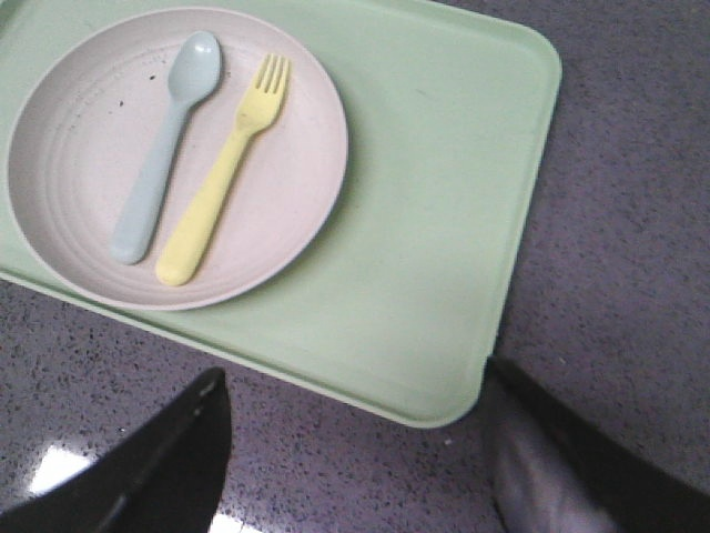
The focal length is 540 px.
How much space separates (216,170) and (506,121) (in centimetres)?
18.5

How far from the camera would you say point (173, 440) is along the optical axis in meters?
0.084

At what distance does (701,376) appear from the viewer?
0.301 meters

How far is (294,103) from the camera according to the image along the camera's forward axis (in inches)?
13.70

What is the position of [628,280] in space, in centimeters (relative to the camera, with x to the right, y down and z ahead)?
(16.0, 1.5, 31.9)

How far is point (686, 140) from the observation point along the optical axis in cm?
34.9

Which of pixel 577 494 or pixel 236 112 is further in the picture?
pixel 236 112

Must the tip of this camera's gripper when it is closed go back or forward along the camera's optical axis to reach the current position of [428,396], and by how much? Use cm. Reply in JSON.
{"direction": "forward", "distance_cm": 17.6}

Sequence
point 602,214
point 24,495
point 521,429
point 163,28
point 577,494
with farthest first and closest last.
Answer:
point 163,28, point 602,214, point 24,495, point 521,429, point 577,494

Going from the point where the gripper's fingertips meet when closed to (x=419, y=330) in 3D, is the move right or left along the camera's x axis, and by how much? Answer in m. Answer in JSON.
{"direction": "right", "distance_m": 0.035}

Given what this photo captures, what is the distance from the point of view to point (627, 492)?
2.64 inches

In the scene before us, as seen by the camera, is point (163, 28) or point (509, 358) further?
point (163, 28)

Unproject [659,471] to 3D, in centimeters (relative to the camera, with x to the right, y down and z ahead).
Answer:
(4.1, 2.9, 7.3)

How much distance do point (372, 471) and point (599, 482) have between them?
0.234m

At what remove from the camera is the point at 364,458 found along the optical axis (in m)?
0.289

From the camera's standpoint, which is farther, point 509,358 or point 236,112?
point 236,112

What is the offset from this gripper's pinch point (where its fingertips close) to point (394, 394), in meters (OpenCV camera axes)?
(0.020, 0.044, 0.177)

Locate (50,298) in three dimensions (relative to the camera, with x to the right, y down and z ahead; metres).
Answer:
(-0.174, 0.026, 0.318)

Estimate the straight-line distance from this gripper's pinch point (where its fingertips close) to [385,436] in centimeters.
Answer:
18.8

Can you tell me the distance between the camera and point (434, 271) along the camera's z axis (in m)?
0.318

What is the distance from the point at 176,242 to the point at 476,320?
0.176 meters

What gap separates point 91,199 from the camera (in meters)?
0.330

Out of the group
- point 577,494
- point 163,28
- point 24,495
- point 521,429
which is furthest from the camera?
point 163,28

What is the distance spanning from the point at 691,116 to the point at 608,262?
0.395ft

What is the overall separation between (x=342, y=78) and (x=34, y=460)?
0.936 feet

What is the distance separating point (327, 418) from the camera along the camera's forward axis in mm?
295
